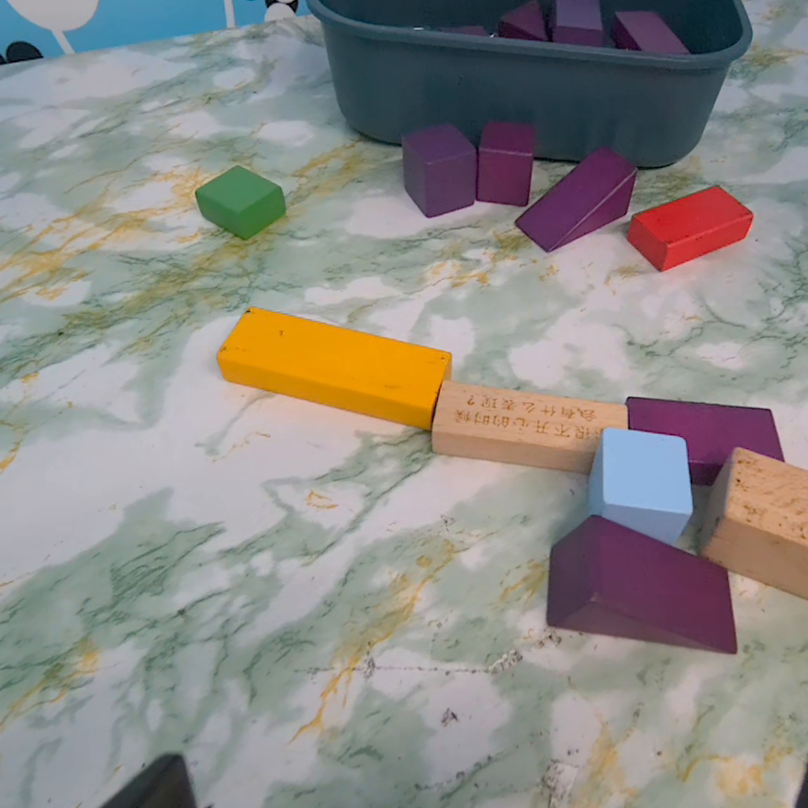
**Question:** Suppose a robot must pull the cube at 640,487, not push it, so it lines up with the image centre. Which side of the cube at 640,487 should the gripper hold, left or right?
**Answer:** left

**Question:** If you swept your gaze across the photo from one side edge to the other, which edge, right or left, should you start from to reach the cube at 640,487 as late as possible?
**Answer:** left

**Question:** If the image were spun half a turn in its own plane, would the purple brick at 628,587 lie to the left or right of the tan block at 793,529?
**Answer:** right

